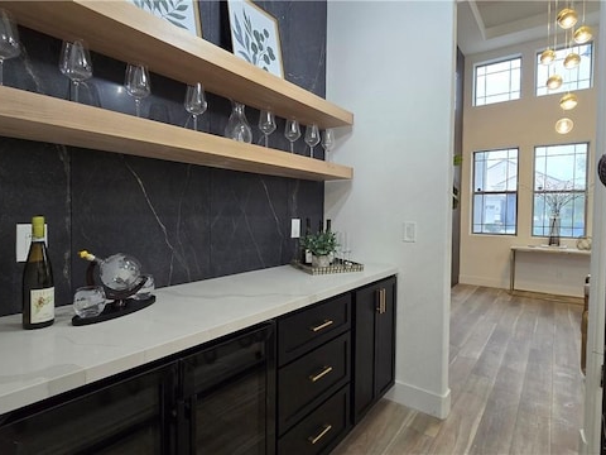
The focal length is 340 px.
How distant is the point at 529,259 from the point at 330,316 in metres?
5.19

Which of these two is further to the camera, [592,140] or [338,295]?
[592,140]

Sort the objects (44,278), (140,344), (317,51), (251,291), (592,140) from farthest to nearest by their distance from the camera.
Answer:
(592,140)
(317,51)
(251,291)
(44,278)
(140,344)

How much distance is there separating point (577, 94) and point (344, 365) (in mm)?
6028

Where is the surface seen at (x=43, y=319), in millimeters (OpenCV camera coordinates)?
(-820, 291, 1140)

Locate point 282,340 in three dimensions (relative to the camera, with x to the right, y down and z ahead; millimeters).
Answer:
(-81, 468, 1414)

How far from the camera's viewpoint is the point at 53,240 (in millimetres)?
1356

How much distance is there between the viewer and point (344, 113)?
234cm

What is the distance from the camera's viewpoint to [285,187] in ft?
7.79

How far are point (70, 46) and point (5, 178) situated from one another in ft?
1.67

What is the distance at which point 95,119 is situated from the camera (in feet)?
3.81

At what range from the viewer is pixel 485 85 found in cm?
614

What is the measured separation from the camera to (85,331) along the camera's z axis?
3.59 ft

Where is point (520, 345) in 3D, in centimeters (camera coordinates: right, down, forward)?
(215, 116, 321)

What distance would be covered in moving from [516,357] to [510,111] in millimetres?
4520

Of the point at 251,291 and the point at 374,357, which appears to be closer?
the point at 251,291

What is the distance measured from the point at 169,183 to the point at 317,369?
1152 mm

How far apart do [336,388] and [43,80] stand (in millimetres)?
1849

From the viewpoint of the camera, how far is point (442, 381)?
2.12m

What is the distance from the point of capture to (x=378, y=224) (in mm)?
2399

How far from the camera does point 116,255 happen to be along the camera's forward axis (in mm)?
1356

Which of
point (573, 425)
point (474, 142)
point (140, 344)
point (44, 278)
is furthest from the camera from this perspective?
point (474, 142)

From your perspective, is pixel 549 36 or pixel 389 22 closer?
pixel 389 22
